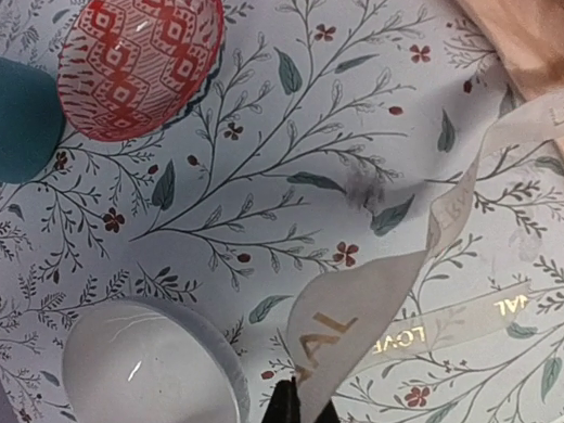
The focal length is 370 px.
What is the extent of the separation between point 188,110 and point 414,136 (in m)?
0.145

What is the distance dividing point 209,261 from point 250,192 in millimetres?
51

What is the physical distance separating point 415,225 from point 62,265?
10.38 inches

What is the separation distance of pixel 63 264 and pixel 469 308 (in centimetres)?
29.5

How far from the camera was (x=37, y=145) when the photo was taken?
0.782 ft

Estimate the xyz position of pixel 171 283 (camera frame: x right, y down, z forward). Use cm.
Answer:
(-7.4, 4.8, 23.8)

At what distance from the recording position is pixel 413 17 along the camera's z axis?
20.5 cm

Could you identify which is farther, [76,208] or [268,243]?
[76,208]

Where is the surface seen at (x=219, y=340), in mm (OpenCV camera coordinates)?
(-32, 66, 181)

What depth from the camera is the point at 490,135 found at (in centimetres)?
18.3

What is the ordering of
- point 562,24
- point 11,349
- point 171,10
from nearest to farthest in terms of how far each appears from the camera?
1. point 562,24
2. point 171,10
3. point 11,349

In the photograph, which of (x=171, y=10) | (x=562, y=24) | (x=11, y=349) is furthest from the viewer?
(x=11, y=349)

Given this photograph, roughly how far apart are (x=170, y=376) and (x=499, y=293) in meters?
0.217

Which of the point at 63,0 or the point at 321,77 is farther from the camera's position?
the point at 63,0

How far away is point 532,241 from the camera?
0.616 ft

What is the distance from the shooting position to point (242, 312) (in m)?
0.227

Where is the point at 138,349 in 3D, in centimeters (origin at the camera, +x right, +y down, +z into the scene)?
(-9.3, 8.9, 21.6)

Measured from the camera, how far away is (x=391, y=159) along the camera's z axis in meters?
0.208

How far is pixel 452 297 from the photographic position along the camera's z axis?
7.83 inches

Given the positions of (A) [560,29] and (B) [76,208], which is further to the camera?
(B) [76,208]

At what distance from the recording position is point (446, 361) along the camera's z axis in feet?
0.651

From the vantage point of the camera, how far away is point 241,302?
22.7cm

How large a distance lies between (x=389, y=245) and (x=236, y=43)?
0.537 feet
